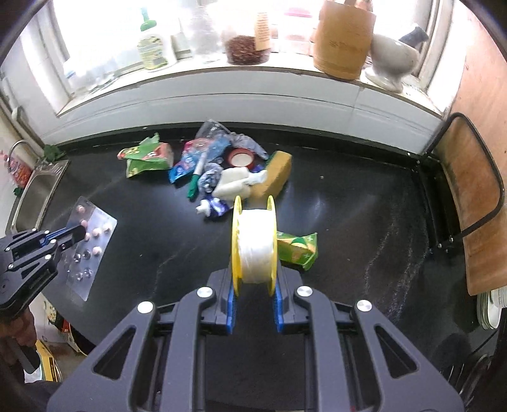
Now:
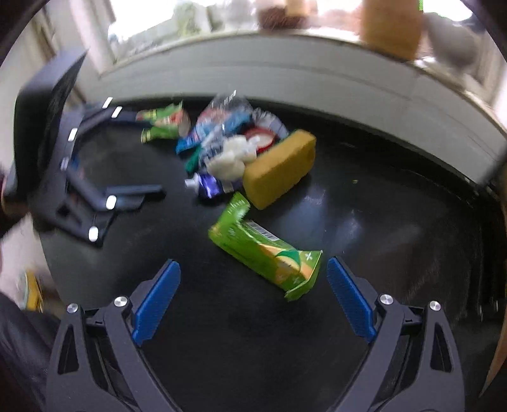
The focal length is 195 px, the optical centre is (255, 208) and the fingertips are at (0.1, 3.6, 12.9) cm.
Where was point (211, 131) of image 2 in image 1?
[199, 159]
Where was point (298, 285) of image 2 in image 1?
[309, 258]
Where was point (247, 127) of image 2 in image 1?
[229, 150]
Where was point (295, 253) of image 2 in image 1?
[301, 239]
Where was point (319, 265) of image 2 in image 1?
[316, 241]
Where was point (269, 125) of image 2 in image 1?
[246, 145]
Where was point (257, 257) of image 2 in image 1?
[277, 248]
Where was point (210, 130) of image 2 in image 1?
[199, 158]
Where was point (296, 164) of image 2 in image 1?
[282, 177]
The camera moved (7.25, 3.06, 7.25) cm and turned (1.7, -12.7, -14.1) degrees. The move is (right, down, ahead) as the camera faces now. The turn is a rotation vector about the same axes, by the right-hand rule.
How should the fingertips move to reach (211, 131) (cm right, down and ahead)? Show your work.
Match in image 1: (199, 159)
Lens distortion: small
Without the rotation = (199, 159) rotated by (-1.7, 12.7, 14.1) degrees = (256, 160)
Parallax in x = 256 - 211 = 45 px
Pixels from centre = 256 - 255 = 1 px
Depth = (focal length * move right - pixels from centre * move ahead) / parallax = (195 * 7.25 - 1 * 7.25) / 45 = (1413.75 - 7.25) / 45 = 1406.5 / 45 = 31.3 cm
Right of the camera ≈ -7.7 cm
Down from the camera ≈ -13.4 cm
Offset = (right, down, depth) - fingertips = (-7.7, -13.4, 31.3) - (0.1, 3.6, 12.9) = (-7.8, -17.0, 18.4) cm
If I closed now, would that point be between the fingertips? no
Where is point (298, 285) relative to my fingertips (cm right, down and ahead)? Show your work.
Match in image 1: (309, 258)
Lens distortion: small
Without the rotation = (309, 258) rotated by (-1.7, 12.7, 14.1) degrees = (343, 287)
Parallax in x = 343 - 298 = 45 px
Pixels from centre = 343 - 255 = 88 px
Depth = (focal length * move right - pixels from centre * move ahead) / parallax = (195 * 7.25 - 88 * 7.25) / 45 = (1413.75 - 638) / 45 = 775.75 / 45 = 17.2 cm
Right of the camera ≈ 4.1 cm
Down from the camera ≈ 7.4 cm
Offset = (right, down, depth) - fingertips = (4.1, 7.4, 17.2) - (0.1, 3.6, 12.9) = (4.0, 3.8, 4.3) cm
If I closed now, would that point be between the fingertips? no
